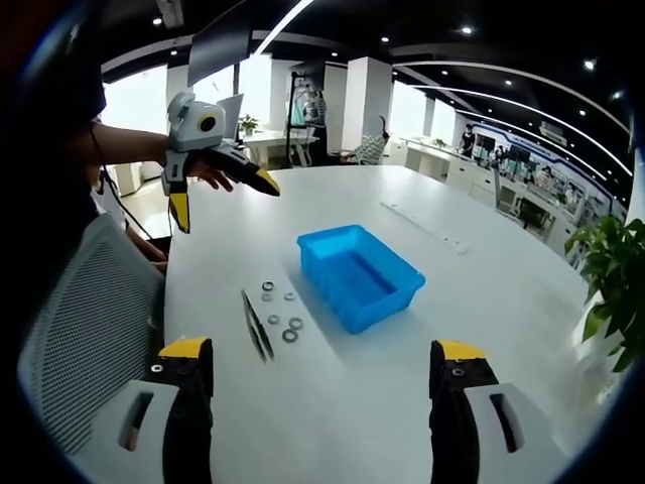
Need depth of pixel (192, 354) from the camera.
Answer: 3.2 in.
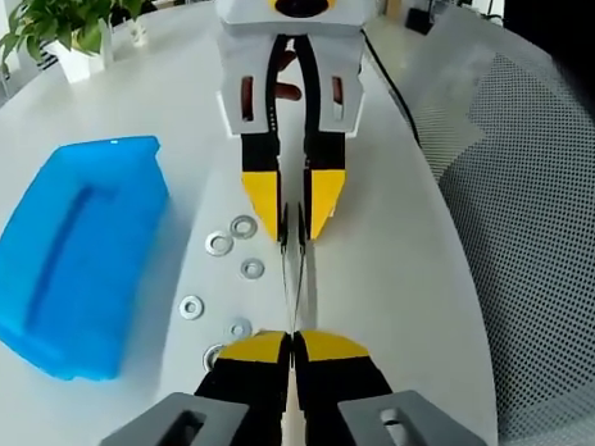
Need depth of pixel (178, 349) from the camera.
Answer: 5.3 in.
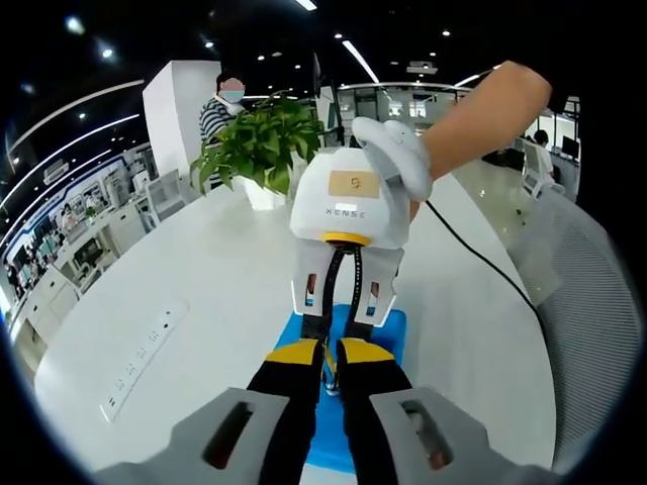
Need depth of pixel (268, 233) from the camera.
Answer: 19.7 in.
